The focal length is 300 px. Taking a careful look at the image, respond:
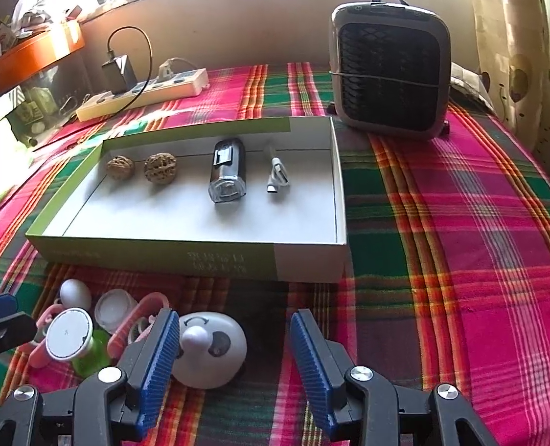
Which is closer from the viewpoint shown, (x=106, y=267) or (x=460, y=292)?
(x=460, y=292)

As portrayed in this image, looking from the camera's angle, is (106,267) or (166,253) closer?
(166,253)

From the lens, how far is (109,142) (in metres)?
0.284

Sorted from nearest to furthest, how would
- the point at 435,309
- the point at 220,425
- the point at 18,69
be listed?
the point at 220,425, the point at 435,309, the point at 18,69

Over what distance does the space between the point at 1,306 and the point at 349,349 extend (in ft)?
0.751

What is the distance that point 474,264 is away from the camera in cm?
17.2

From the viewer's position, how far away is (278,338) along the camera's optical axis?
0.154m

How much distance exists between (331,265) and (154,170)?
0.173 m

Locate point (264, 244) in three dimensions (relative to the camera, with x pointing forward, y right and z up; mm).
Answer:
(155, -5, -11)

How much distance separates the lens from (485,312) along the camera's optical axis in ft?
0.481

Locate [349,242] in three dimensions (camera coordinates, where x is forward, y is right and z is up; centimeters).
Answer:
(19.6, 4.9, -1.2)

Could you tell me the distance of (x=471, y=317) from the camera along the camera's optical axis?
0.146 m

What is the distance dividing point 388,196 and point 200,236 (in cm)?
14.7

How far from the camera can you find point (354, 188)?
0.234 meters

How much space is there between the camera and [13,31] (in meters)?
0.334

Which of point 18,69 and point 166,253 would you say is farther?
point 18,69

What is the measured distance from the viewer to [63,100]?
0.521 m

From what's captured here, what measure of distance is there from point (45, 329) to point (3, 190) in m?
0.316

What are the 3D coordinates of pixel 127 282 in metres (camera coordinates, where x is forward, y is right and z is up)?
(0.189, -0.102, -0.041)

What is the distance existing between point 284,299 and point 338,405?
0.333ft

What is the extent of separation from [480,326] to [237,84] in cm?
45.4

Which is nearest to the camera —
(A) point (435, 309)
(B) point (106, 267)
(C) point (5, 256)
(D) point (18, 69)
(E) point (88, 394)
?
(E) point (88, 394)

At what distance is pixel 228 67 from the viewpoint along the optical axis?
580 millimetres
